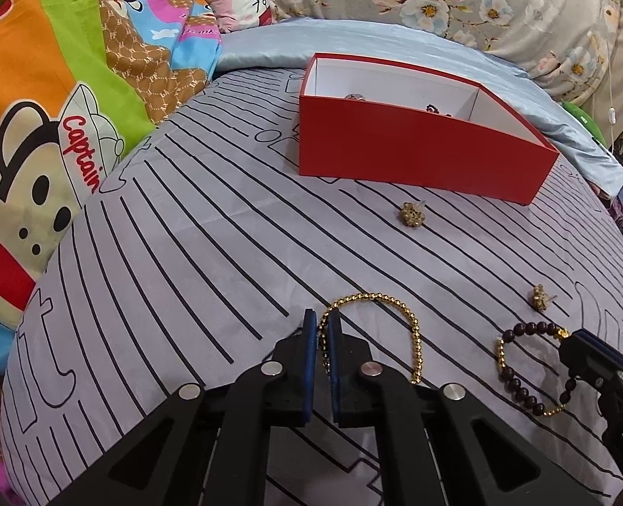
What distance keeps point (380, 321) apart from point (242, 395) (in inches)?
3.33

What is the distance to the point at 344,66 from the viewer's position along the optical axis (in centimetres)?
26.9

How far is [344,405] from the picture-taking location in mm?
66

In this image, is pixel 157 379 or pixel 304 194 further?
pixel 304 194

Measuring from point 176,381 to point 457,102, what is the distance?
1.362 ft

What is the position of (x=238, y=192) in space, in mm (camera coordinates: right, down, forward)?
(-53, -44, 187)

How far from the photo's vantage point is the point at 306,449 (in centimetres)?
9.2

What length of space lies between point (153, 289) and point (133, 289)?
0.59 inches

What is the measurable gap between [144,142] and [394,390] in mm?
317

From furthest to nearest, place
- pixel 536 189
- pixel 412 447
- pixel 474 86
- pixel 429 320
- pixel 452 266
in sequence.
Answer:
pixel 474 86 → pixel 536 189 → pixel 452 266 → pixel 429 320 → pixel 412 447

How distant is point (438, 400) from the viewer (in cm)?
6.3

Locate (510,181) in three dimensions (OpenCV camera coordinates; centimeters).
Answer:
(17.1, -6.2, 17.9)

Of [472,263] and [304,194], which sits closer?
[472,263]

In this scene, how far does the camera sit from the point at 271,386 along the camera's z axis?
0.074 m

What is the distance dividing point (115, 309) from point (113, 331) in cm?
1.4

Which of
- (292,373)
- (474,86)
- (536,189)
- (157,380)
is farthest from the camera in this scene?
(474,86)

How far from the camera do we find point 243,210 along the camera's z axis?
17.7cm

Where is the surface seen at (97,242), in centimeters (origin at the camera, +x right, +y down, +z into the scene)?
(-16.1, -0.7, 15.4)

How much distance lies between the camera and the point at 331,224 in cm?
17.2

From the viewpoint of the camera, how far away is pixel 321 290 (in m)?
0.142

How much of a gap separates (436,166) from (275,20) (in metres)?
1.198

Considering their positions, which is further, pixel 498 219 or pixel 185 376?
pixel 498 219

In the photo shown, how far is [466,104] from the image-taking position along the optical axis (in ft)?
0.926
